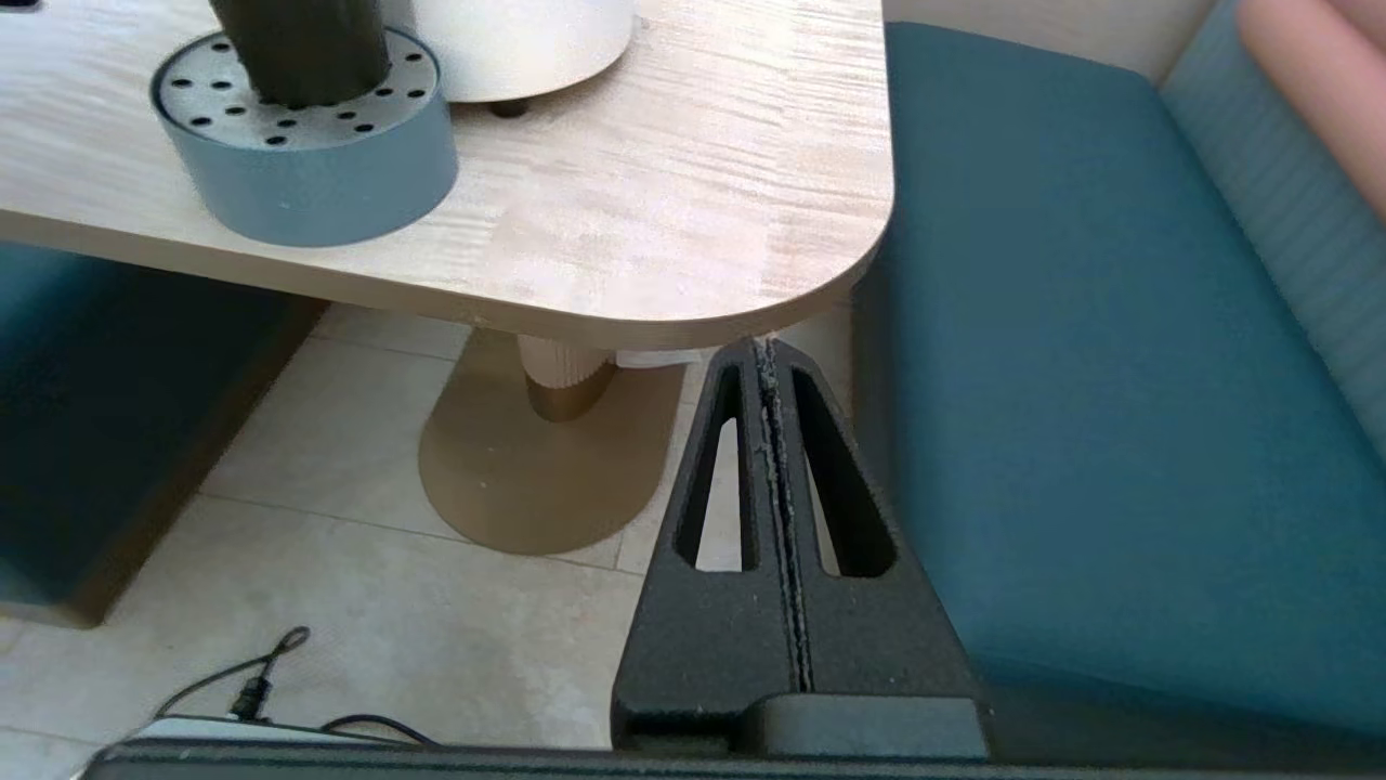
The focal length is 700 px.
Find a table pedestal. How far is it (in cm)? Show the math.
Position in the image: (536, 483)
Opposite edges: (425, 427), (661, 471)
Apparent size = √((661 − 425)² + (471 − 427)²) = 240 px
Actual size ≈ 39.4 cm
Distance from the camera = focal length × actual size ÷ apparent size = 700 × 39.4 ÷ 240 = 114.9 cm
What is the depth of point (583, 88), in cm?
42.8
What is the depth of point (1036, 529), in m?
0.596
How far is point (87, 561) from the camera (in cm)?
84.5
